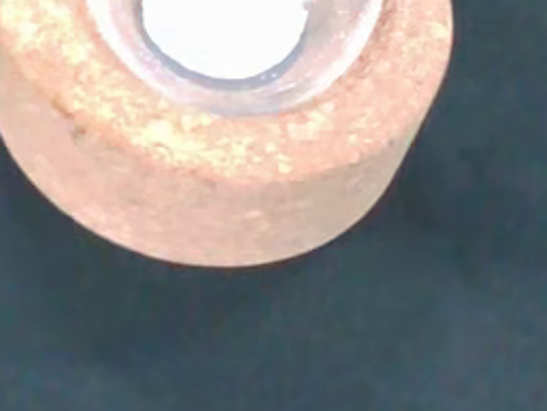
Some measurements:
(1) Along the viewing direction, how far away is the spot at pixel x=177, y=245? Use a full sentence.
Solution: The image puts the spot at pixel x=177, y=245 at a depth of 22.0 cm.
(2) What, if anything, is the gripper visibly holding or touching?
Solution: Nothing visibly; no gripper fingers are in view.
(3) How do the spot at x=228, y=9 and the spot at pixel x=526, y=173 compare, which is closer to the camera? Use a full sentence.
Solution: In the depth comparison of the spot at x=228, y=9 and the spot at pixel x=526, y=173, the closer one is the spot at x=228, y=9.
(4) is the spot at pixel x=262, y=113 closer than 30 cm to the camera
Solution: yes
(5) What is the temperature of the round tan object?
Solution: The temperature of the object cannot be determined from the photo.
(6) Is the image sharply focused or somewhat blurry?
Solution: Somewhat blurry.
